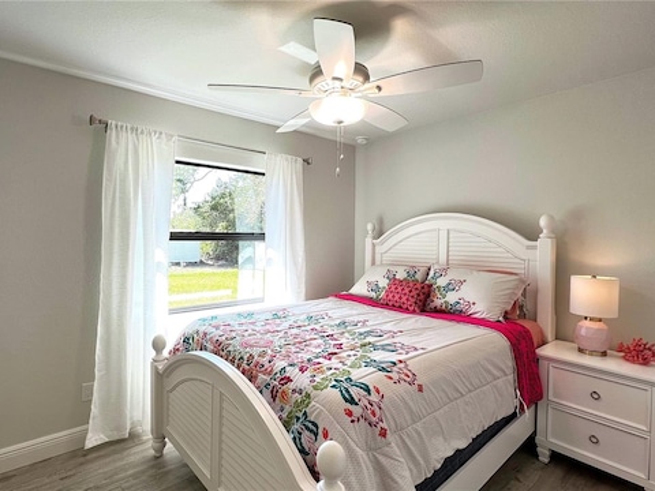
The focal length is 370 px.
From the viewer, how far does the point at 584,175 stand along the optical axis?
2.65 m

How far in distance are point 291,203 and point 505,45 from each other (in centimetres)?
194

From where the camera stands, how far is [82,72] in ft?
7.19

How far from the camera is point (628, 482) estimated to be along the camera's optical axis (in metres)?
2.21

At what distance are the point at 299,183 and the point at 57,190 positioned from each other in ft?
6.27

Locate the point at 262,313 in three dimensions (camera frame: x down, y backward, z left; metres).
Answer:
(0.46, -2.46, 0.45)

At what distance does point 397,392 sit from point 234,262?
6.97ft

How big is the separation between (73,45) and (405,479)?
2613 millimetres

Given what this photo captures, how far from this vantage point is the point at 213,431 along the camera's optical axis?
166 centimetres

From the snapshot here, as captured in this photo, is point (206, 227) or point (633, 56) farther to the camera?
point (206, 227)

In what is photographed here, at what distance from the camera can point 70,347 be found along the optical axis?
2217mm

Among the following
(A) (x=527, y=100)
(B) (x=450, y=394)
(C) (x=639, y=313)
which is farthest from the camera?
(A) (x=527, y=100)

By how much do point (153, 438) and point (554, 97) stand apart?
355 centimetres

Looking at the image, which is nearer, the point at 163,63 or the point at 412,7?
the point at 412,7

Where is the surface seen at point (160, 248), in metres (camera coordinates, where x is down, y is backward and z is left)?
(0.03, -2.54, 1.21)

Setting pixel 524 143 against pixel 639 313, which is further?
pixel 524 143

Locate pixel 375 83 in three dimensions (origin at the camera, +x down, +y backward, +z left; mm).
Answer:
(-787, -1811, -227)

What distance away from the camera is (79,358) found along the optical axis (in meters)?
2.25

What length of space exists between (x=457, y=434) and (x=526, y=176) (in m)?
2.08

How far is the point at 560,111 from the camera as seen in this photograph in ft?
9.02

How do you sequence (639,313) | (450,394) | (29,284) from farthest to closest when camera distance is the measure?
1. (639,313)
2. (29,284)
3. (450,394)

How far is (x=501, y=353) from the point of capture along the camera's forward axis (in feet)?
6.84

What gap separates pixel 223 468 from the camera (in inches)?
63.8
